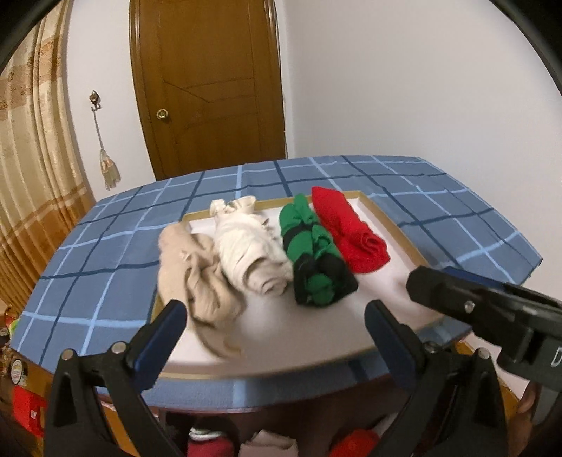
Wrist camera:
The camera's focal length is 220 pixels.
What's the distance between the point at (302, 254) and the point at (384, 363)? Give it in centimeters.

The distance of the point at (302, 254) from the point at (384, 363) is about 13.5 cm.

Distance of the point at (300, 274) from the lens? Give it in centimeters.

The distance between the lens and the point at (300, 274) is 19.3 cm.

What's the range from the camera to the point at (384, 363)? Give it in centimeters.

From the lens, the point at (384, 363) is about 16.0 cm away.

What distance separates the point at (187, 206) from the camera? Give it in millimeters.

The distance between the lens and the point at (187, 206) is 423 mm.

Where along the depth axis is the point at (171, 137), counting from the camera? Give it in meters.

The range from the camera to the point at (171, 137) is 1.067 m.

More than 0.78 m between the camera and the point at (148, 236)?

no

